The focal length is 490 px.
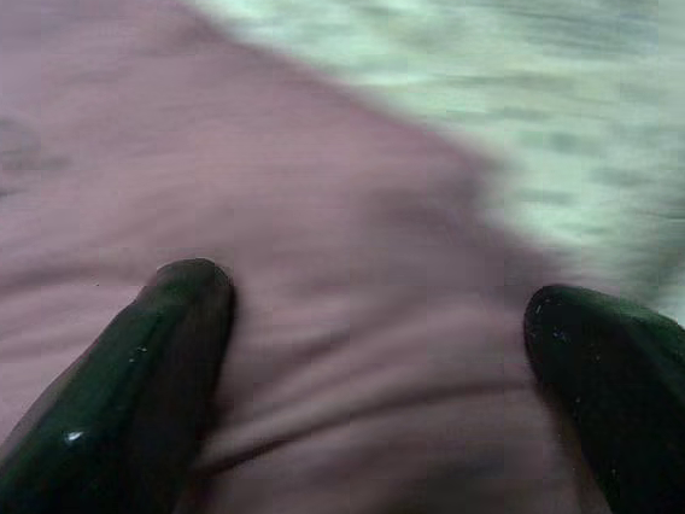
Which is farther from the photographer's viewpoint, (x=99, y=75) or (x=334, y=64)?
(x=334, y=64)

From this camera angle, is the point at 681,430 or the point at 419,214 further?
the point at 419,214

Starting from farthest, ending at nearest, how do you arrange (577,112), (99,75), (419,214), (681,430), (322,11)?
1. (322,11)
2. (577,112)
3. (99,75)
4. (419,214)
5. (681,430)

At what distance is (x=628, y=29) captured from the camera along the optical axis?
0.567 ft

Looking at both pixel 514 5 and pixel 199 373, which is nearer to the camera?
pixel 199 373

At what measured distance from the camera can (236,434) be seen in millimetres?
86

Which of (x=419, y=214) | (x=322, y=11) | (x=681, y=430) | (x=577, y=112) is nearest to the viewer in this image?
(x=681, y=430)

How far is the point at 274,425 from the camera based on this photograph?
87mm

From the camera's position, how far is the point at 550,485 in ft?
0.280

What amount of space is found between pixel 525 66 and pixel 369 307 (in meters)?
0.123

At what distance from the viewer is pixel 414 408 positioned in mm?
87

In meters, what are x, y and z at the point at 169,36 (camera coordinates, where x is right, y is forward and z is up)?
(-0.052, 0.149, 0.067)

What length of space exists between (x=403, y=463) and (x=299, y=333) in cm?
3.0

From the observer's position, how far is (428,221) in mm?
105

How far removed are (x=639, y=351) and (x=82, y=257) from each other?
10.8cm

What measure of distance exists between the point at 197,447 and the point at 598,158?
0.462ft

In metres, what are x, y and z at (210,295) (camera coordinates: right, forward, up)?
(-0.024, 0.088, -0.007)

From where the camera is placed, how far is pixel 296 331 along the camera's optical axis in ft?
0.306

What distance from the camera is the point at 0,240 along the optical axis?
0.348ft

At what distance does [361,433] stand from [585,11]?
0.577 ft

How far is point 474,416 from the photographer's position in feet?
0.290

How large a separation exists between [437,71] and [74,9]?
0.117 m

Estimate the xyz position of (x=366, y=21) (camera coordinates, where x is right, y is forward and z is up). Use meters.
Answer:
(0.009, 0.187, 0.090)
